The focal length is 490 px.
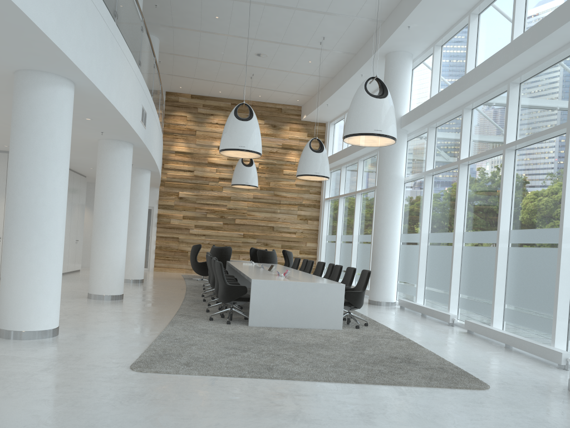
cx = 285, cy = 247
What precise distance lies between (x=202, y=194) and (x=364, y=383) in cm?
1470

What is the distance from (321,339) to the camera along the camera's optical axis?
22.8 feet

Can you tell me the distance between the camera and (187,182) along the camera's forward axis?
18.5m

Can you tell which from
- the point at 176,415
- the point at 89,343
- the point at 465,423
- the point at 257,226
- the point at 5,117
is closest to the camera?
the point at 176,415

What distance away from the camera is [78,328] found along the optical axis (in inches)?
259

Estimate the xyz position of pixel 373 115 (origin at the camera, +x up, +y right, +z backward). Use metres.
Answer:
(2.07, 1.37, -7.69)

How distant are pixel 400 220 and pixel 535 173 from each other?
466 centimetres

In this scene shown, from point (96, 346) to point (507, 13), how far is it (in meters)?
8.54

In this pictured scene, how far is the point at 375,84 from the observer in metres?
14.4

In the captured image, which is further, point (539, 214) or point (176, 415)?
point (539, 214)

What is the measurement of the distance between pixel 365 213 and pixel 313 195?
13.5 feet

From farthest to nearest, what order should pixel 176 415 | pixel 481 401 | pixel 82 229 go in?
pixel 82 229 > pixel 481 401 > pixel 176 415

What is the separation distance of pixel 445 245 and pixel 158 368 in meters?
7.38

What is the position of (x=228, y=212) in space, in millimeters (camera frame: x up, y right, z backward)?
(1350, -2143, -18720)

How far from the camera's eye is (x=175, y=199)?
18494mm

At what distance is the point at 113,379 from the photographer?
4.38 metres

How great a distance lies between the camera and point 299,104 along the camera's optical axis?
18.9 meters

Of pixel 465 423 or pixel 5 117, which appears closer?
pixel 465 423

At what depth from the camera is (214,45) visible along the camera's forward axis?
13720mm

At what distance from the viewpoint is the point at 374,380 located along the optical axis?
16.1ft

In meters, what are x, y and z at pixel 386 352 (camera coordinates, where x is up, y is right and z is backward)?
(-1.34, 1.30, -6.34)

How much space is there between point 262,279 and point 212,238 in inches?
444

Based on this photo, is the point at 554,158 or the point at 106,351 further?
the point at 554,158
